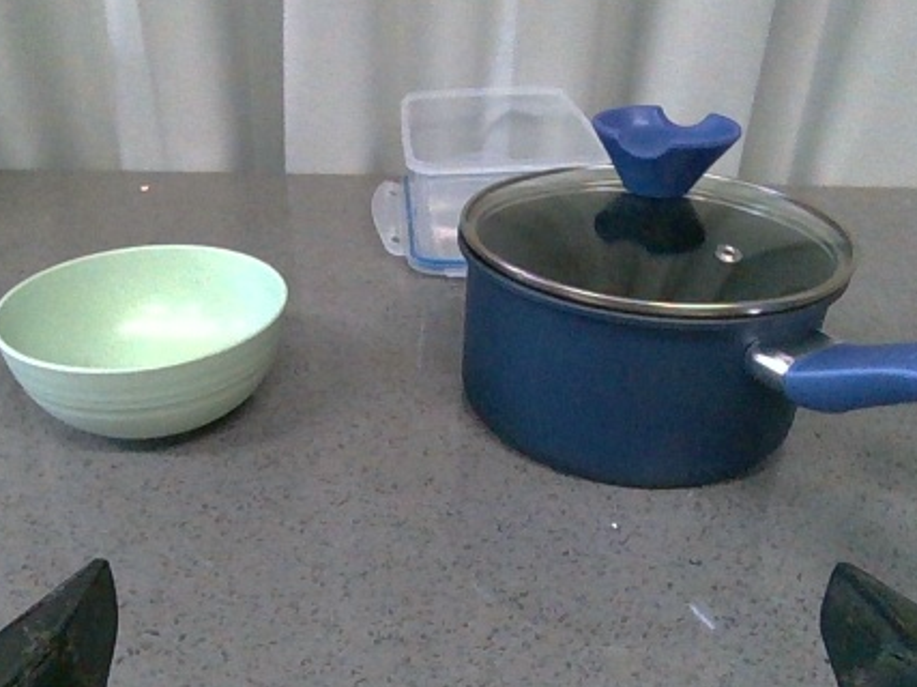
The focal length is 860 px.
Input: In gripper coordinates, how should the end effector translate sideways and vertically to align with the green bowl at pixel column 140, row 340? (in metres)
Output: 0.137 meters left / 0.132 meters down
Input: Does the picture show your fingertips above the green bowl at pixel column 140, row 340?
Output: no
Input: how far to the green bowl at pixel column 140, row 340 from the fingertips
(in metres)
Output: 0.380 meters
